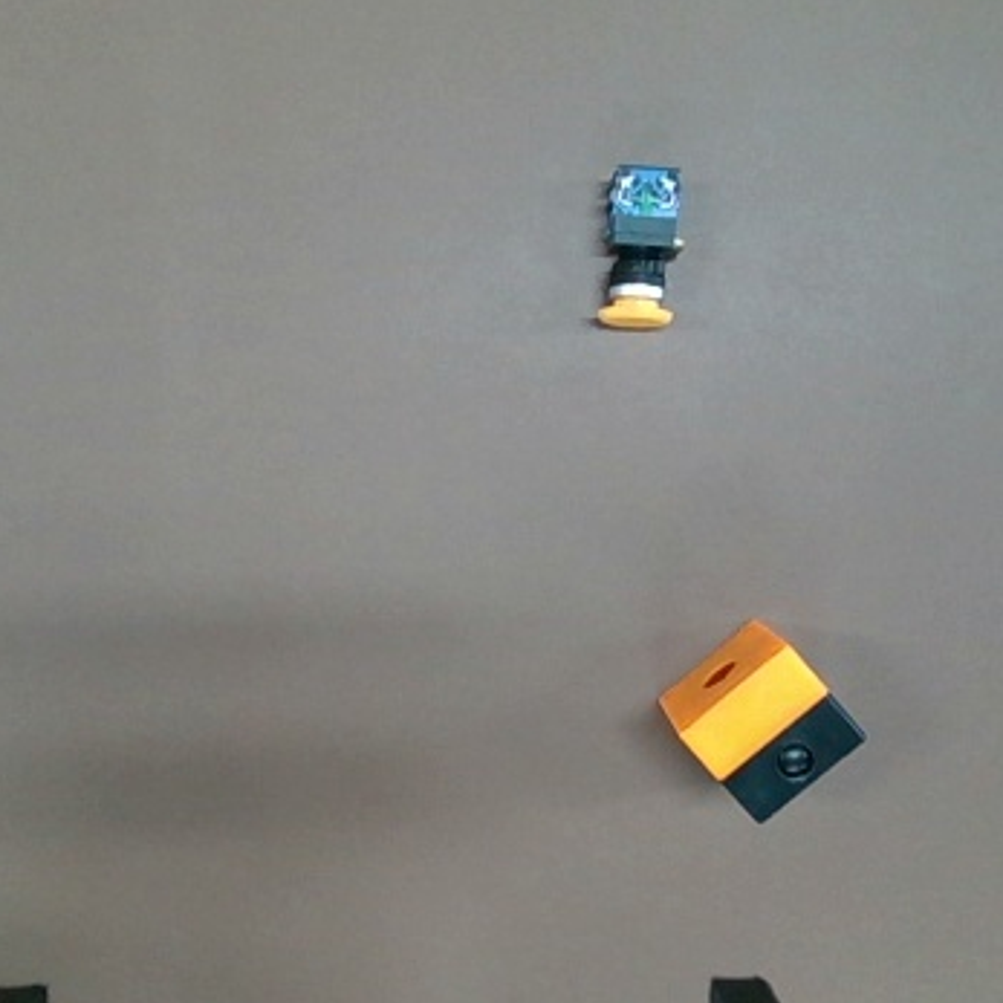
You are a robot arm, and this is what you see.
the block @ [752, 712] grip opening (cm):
7.0
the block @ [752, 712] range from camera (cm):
56.0
